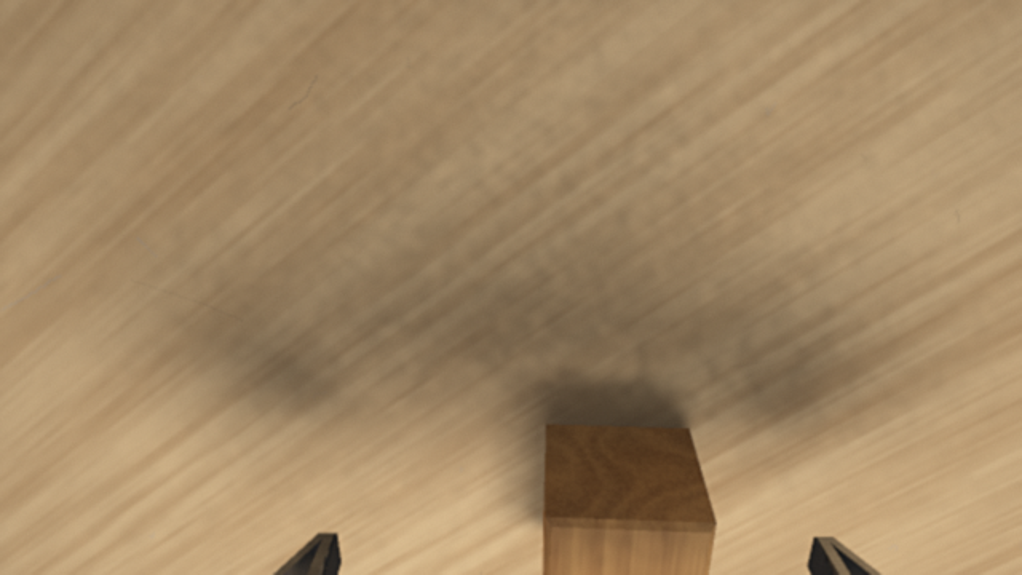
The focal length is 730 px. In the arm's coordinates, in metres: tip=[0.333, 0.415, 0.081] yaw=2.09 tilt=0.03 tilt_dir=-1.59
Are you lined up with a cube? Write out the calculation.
Cube: pixel (625, 502)
Going straight down, the gripper lands at: (573, 545)
Offset right in the picture ≈ 0.011 m
Offset up in the picture ≈ 0.007 m
Picture right, in the arm's axes = (cos(yaw), sin(yaw)) = (cos(2.09), sin(2.09)) = (-0.496, 0.868)
Picture up, in the arm's axes = (-sin(yaw), cos(yaw)) = (-0.868, -0.496)
Move = offset right × picture right + offset up × picture up = 0.011 × (-0.496, 0.868) + 0.007 × (-0.868, -0.496) = (-0.012, 0.006) m
New position = tip + move = (0.333, 0.415) + (-0.012, 0.006) = (0.321, 0.421) m
Distance to move = √((-0.012)² + 0.006²) = 0.013 m
Lined up (within 0.02 m)? 0.013 < 0.02, so yes
